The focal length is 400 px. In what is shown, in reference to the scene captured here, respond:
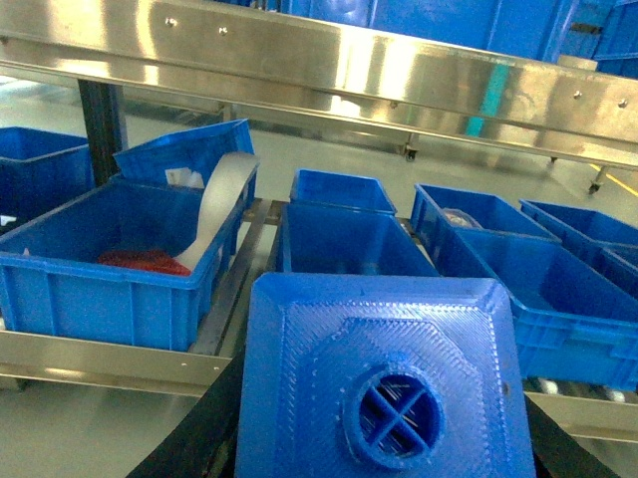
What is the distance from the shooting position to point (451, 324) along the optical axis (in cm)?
6.5

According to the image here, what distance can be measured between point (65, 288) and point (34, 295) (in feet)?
0.196

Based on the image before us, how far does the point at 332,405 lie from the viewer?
0.061m

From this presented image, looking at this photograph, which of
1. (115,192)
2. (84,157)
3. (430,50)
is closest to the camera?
(430,50)

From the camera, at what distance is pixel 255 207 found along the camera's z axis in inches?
59.21

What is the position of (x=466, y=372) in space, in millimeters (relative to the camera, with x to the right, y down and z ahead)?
(22, 20, 64)

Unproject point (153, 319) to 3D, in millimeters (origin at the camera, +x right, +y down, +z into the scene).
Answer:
(-297, 121, 684)

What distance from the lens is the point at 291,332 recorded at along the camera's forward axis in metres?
0.062

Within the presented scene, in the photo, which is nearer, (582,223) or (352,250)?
(352,250)

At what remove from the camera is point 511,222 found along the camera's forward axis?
1.457 m

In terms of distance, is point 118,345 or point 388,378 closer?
point 388,378

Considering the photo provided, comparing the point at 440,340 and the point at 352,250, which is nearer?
the point at 440,340

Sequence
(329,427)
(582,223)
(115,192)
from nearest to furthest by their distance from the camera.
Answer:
(329,427), (115,192), (582,223)

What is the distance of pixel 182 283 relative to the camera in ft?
2.109

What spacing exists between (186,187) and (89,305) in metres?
0.507

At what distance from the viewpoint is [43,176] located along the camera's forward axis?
118.4cm

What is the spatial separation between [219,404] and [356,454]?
0.077ft

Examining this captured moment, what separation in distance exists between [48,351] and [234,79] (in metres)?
0.589

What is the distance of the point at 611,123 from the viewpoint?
0.484m

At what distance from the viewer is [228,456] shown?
0.063m

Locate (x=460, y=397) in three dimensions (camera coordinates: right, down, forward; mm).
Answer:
(21, 23, 63)

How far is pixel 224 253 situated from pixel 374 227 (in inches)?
17.31

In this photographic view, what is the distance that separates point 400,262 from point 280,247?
1.098 feet
